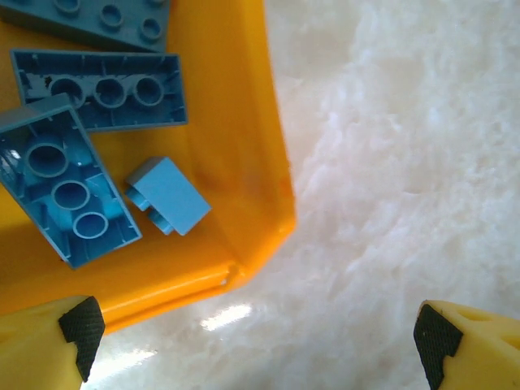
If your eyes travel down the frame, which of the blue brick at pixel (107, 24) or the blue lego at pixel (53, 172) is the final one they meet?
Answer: The blue lego.
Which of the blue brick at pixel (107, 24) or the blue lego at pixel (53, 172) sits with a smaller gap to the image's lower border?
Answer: The blue lego.
